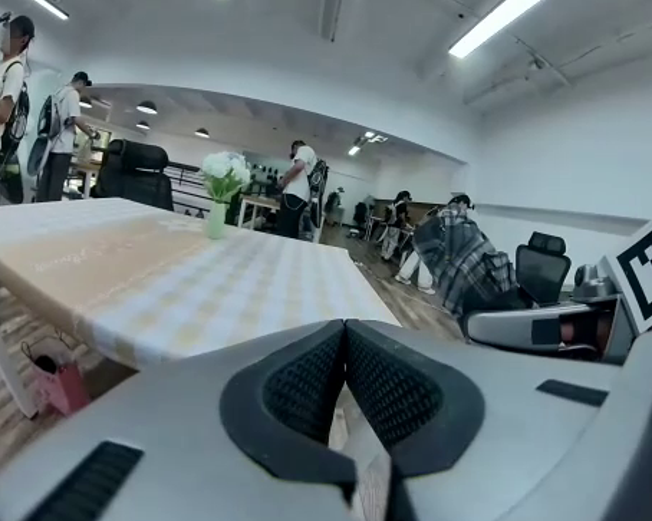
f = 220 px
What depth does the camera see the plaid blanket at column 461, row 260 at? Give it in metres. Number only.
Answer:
0.18
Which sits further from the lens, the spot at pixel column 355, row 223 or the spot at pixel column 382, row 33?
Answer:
spot at pixel column 355, row 223
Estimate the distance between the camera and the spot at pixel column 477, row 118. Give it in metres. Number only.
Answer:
2.83
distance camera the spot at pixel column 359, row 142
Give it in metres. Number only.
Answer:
5.08
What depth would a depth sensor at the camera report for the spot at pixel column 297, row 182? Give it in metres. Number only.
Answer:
2.44
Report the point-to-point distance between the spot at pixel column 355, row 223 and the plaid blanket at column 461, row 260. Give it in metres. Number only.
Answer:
5.78
